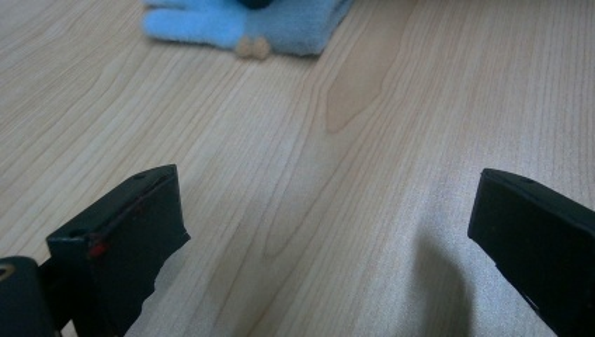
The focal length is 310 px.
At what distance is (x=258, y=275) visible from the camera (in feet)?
0.35

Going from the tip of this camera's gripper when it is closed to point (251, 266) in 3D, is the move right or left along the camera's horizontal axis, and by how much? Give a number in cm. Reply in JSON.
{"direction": "left", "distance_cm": 2.6}

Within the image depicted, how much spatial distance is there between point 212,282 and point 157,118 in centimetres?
8.4

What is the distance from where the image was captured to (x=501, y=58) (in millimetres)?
148

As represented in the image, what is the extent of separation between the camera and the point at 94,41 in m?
0.18

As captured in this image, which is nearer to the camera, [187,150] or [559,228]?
[559,228]

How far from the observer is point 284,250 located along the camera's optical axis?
10.9 cm

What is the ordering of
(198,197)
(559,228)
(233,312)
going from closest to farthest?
(559,228) → (233,312) → (198,197)

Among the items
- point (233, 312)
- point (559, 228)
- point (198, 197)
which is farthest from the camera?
point (198, 197)

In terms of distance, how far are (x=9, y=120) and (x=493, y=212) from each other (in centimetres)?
21.3

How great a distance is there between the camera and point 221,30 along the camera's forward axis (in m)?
0.16

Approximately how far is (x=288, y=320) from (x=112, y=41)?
0.18m

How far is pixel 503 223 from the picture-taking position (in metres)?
0.08

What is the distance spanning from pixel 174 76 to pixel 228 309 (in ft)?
0.39

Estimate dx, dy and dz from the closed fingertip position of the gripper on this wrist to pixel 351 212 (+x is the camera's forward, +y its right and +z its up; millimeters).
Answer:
(1, 11, -9)

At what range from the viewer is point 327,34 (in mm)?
160

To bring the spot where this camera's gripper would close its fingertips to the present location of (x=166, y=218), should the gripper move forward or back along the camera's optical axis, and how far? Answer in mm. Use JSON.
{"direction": "back", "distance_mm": 35}

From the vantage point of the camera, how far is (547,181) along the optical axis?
4.51 inches

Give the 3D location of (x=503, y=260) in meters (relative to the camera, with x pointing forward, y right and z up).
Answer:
(0.078, 0.053, -0.024)

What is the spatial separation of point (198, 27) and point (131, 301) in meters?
0.15

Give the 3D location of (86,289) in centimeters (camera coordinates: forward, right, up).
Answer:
(5.6, -4.0, -2.3)

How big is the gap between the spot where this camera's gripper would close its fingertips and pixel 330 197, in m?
0.007

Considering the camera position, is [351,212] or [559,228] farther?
[351,212]

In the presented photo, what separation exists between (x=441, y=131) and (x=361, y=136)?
0.112 feet

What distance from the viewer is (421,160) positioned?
0.404 ft

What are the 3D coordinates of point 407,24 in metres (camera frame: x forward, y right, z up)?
(0.165, 0.060, 0.079)

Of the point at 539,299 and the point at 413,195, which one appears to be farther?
the point at 413,195
